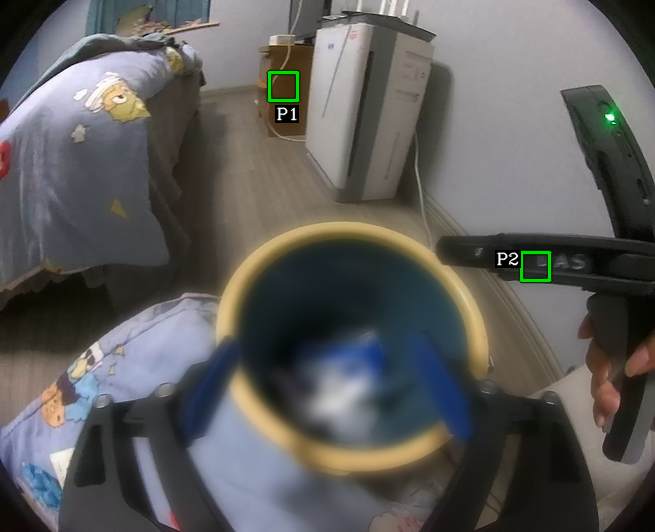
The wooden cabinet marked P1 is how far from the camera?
Roughly 94.5 centimeters from the viewpoint.

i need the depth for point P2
Somewhere near 7.4 centimeters.

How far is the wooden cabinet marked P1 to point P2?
Roughly 126.0 centimeters in a straight line.

